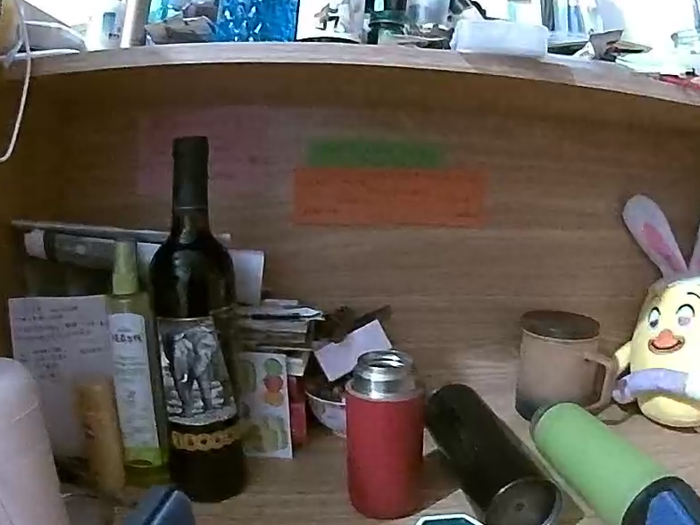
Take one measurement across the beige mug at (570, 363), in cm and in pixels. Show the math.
Real size ≈ 10.1 cm
Edge pixels: (518, 363), (608, 363)
Size in the image = 608 − 518 = 90 px
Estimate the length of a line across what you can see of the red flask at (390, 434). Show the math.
Real size ≈ 6.0 cm
Edge pixels: (345, 434), (423, 434)
Size in the image = 423 − 345 = 78 px
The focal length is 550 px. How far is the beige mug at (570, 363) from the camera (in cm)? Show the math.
Depth = focal length × real size ÷ size in the image = 550 × 10.1 ÷ 90 = 61.7 cm
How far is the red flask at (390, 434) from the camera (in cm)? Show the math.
Depth = focal length × real size ÷ size in the image = 550 × 6.0 ÷ 78 = 42.3 cm
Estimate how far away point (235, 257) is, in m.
0.45
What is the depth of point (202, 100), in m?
0.48
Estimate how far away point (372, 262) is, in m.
0.60
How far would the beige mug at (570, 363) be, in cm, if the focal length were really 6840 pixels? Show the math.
Depth = focal length × real size ÷ size in the image = 6840 × 10.1 ÷ 90 = 767.6 cm
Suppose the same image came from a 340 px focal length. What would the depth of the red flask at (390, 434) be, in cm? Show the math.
Depth = focal length × real size ÷ size in the image = 340 × 6.0 ÷ 78 = 26.2 cm
